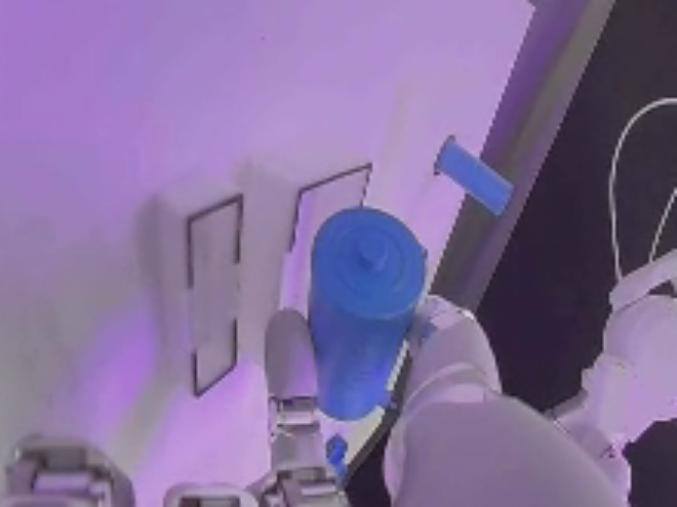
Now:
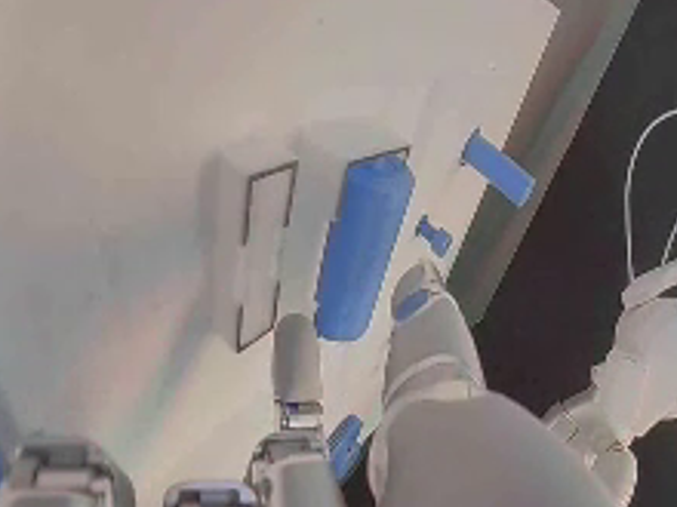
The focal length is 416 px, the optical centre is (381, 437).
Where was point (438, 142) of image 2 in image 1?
[406, 155]
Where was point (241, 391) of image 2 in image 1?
[205, 435]
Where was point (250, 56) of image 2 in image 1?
[183, 86]
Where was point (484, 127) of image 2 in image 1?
[458, 134]
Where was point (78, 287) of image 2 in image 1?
[15, 352]
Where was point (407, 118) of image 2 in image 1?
[370, 134]
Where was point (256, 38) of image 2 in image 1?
[188, 66]
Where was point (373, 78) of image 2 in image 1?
[329, 94]
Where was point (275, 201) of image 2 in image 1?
[222, 238]
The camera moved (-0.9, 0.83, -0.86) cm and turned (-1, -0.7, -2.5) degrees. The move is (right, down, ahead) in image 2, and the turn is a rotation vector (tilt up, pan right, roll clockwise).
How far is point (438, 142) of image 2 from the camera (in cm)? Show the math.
In image 1: (406, 155)
Lens distortion: too large to triangulate
Depth by eye ~ 19.3 cm
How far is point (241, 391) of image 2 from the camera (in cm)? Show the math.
In image 1: (205, 435)
Lens distortion: too large to triangulate
Depth by eye ~ 17.3 cm
